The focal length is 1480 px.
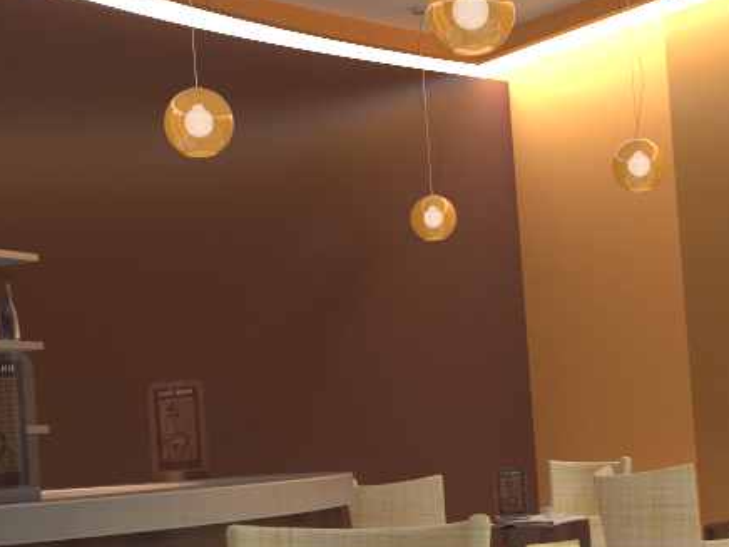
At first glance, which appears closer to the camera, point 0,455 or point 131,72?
point 0,455

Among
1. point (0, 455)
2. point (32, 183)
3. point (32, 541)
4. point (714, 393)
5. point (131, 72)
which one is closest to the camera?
point (32, 541)

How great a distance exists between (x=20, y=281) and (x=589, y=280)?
4.16 meters

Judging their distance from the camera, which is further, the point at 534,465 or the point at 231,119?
the point at 534,465

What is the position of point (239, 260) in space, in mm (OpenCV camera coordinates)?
(-763, -76, 9226)

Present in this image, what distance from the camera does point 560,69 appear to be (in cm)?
1059

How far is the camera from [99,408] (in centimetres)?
821

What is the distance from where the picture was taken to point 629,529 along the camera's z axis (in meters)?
6.40

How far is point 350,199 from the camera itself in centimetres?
994

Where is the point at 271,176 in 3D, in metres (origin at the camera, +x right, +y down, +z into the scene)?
(-0.58, -0.61, 9.51)

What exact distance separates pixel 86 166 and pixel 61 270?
64 cm

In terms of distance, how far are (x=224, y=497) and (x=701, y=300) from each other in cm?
593

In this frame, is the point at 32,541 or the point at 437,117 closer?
the point at 32,541

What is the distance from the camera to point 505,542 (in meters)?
8.06

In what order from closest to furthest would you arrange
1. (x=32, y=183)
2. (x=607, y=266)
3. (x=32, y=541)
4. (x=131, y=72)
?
(x=32, y=541) < (x=32, y=183) < (x=131, y=72) < (x=607, y=266)

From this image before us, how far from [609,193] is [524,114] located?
41.7 inches

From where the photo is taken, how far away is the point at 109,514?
393 cm

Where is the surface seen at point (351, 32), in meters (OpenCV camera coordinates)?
(-0.08, -1.57, 9.91)

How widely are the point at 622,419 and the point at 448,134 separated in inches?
92.9

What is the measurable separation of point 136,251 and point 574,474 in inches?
124

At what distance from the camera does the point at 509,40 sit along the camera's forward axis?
10385 mm

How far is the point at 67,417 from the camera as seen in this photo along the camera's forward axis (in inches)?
315

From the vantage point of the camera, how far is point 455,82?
10707 millimetres
